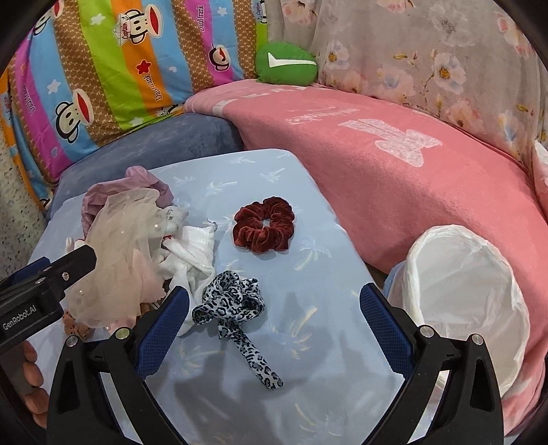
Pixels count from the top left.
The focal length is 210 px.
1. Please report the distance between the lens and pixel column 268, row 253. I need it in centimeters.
24.1cm
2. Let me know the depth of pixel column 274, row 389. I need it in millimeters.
137mm
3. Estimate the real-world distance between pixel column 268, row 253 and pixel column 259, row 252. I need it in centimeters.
1.1cm
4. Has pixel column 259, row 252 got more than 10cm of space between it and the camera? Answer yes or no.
Yes
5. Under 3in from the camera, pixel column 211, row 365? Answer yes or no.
No
